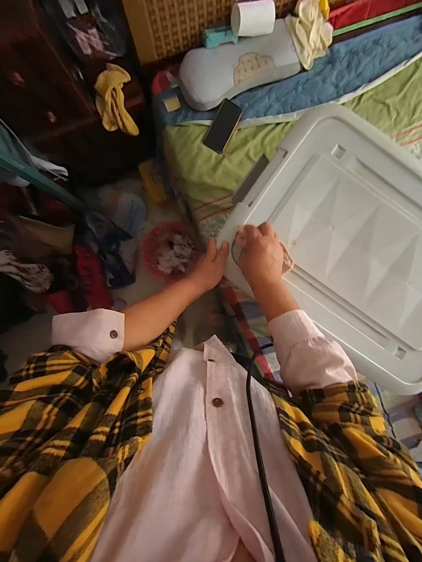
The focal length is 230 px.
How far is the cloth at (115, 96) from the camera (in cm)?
79.0
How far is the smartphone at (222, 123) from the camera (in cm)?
80.7
